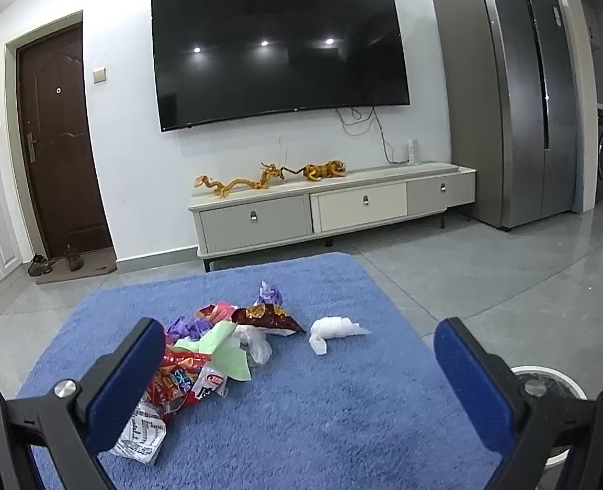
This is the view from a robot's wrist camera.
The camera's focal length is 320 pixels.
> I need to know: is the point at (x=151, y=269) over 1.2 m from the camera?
yes
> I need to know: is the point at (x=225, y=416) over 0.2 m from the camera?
yes
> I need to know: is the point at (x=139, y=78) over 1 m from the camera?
yes
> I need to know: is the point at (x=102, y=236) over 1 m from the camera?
yes
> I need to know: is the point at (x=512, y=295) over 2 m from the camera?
no
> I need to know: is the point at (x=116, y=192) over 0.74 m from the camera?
yes
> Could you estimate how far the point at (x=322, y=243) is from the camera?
2.0 m
